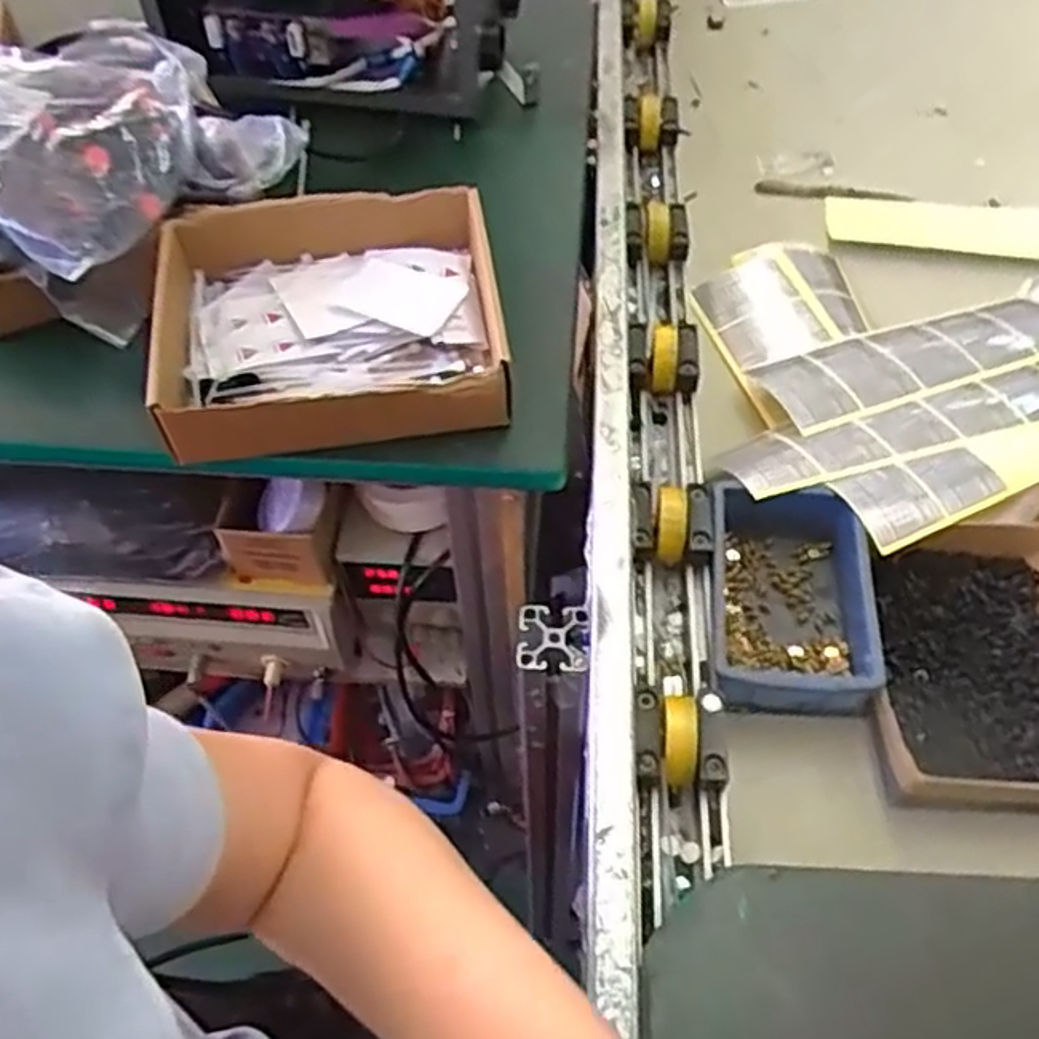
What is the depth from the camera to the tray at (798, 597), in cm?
57.4
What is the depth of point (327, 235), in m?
0.586
